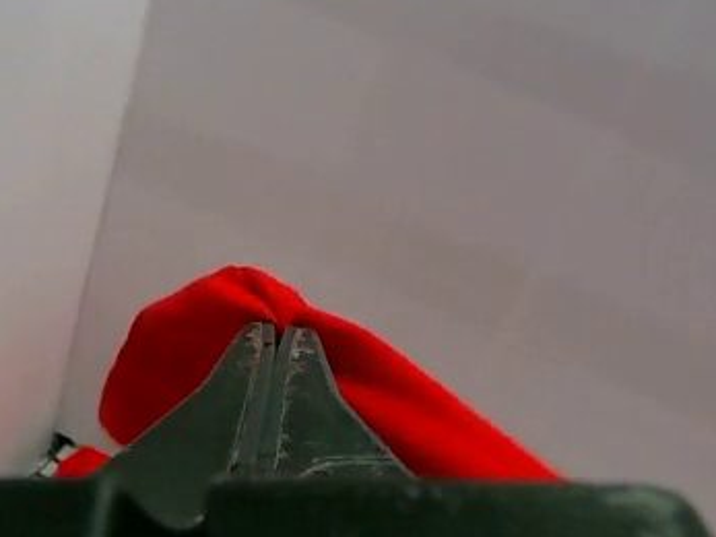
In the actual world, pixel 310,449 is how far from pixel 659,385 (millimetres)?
About 660 mm.
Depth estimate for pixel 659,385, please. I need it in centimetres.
About 69.2 cm.
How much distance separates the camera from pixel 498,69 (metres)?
About 0.623 m.
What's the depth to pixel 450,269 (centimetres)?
About 69.2 cm.
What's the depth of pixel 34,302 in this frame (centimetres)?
About 68.8 cm.
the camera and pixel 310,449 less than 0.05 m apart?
No.
